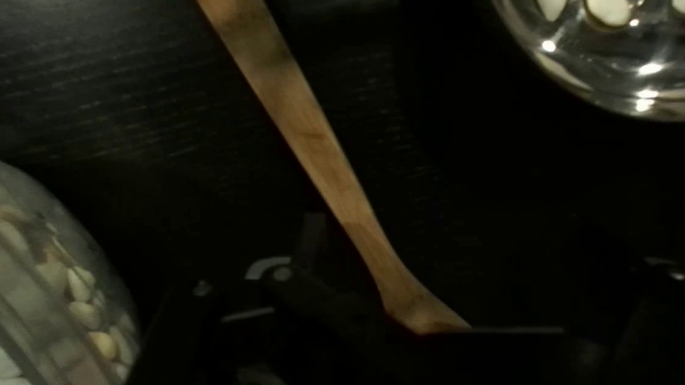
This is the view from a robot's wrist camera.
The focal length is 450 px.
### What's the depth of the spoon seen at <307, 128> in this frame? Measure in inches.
7.0

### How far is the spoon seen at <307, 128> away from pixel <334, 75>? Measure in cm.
2.4

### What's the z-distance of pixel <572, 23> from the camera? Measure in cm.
16.8

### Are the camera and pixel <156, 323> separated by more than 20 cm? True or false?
false

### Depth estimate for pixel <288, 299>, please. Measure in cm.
10.6

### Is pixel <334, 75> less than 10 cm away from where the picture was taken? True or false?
false

